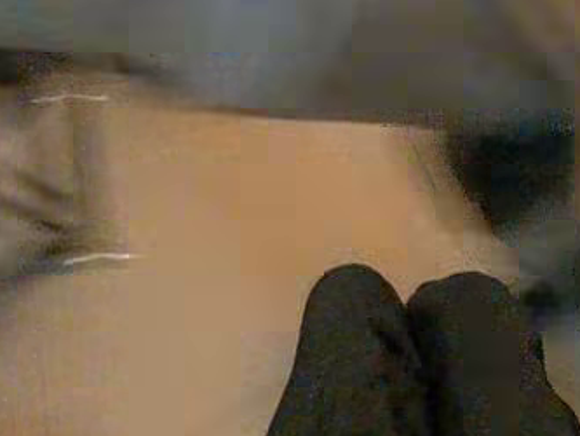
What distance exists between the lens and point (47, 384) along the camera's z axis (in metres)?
0.849

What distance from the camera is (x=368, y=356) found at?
0.071 metres

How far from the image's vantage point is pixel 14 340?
0.872 metres

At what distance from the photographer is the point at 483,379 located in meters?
0.067

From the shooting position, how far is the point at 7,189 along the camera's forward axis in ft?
2.828

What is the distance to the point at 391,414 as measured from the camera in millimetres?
63

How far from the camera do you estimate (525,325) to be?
0.259 feet
